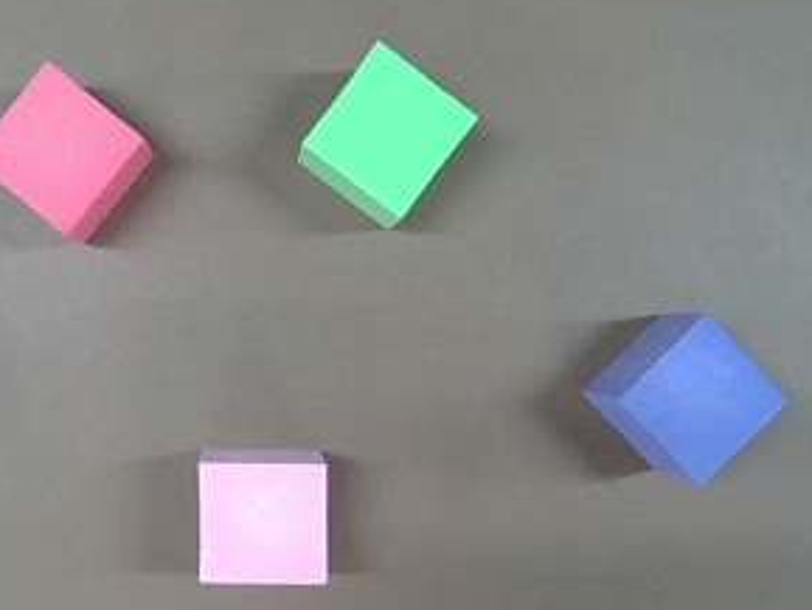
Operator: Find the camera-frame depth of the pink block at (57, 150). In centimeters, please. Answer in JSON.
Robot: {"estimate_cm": 51.7}
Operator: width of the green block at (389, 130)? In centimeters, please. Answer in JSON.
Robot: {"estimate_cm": 5.8}
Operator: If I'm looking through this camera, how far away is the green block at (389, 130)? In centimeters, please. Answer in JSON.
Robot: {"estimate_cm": 51.2}
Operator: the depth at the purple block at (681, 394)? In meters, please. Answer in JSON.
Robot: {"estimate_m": 0.526}
